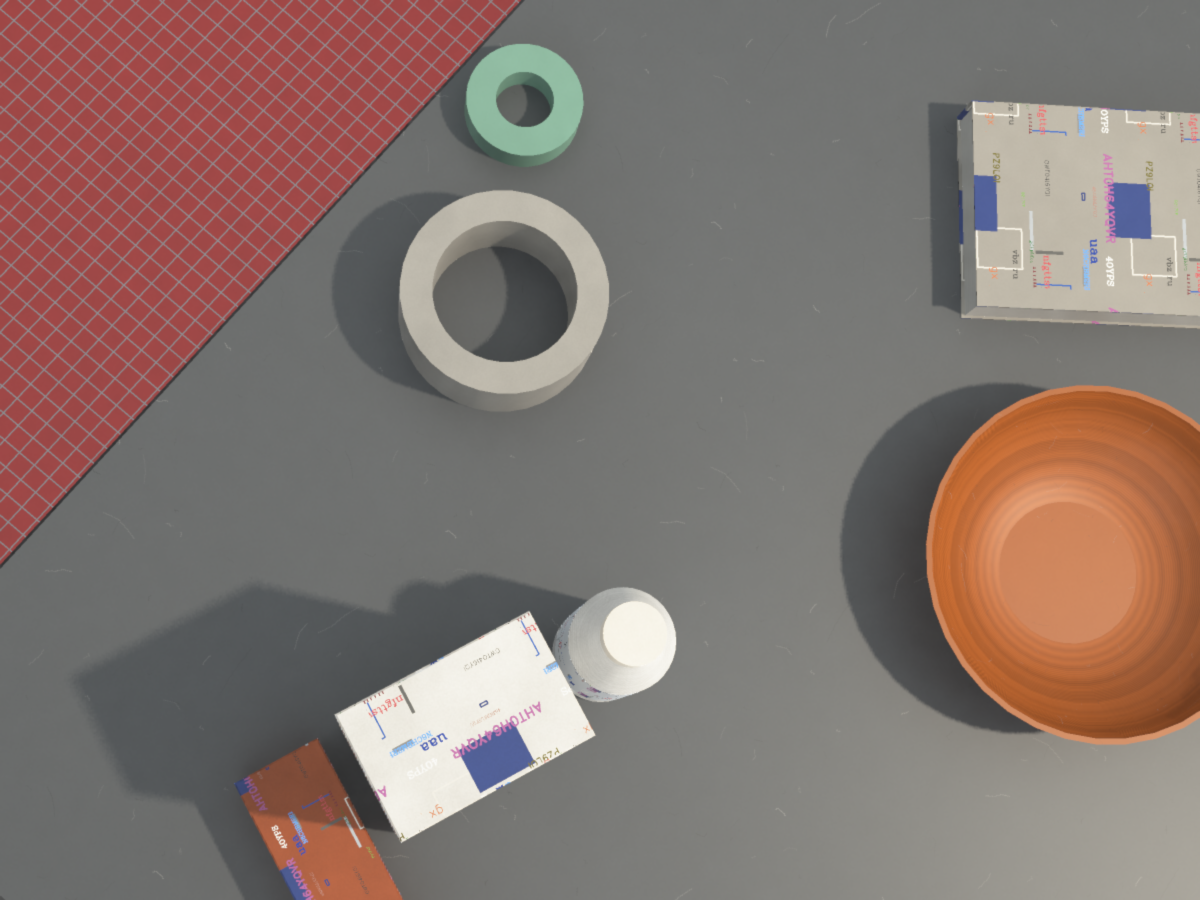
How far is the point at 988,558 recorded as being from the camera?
3.373ft

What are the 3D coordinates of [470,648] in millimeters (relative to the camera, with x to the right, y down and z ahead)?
(-57, 87, 820)

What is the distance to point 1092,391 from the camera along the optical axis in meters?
1.00

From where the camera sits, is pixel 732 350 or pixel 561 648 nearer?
pixel 561 648

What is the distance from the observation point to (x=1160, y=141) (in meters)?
1.06

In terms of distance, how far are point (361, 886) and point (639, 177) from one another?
412 millimetres

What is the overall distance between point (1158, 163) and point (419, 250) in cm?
42.1

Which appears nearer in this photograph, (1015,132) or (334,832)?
(334,832)

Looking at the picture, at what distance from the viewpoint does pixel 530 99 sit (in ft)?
3.44

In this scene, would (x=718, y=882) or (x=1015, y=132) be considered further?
(x=1015, y=132)

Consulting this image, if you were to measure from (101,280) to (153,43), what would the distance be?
0.26m

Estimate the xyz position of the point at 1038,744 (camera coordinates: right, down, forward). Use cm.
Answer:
(23.8, 16.0, 101.8)

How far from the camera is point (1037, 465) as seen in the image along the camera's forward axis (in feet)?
3.39

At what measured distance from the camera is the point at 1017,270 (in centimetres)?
103.5

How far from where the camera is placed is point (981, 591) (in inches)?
40.30

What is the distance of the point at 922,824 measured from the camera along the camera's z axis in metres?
1.00

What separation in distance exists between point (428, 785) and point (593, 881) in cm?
20.0
